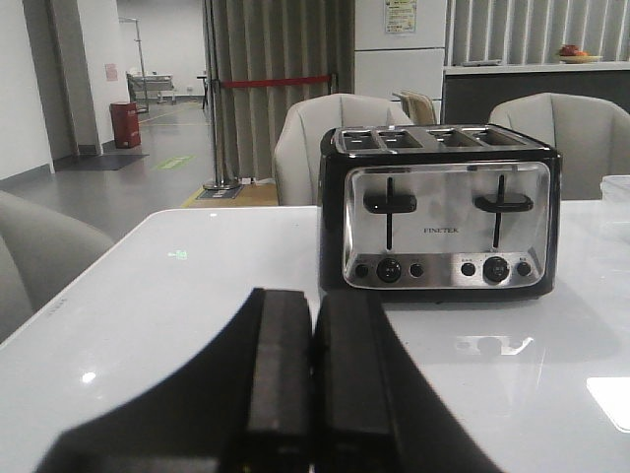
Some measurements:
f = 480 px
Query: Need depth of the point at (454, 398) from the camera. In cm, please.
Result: 40.4 cm or so.
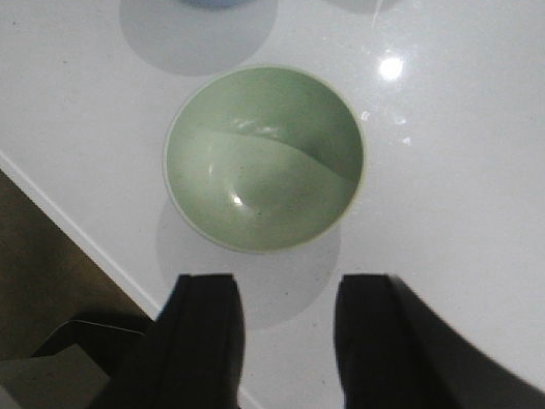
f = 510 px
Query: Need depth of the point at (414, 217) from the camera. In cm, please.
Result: 38.0 cm or so.
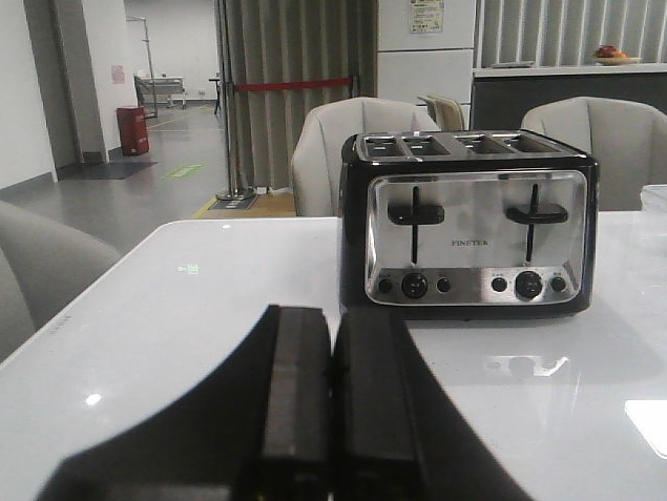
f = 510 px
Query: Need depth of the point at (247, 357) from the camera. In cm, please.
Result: 9.4 cm or so.
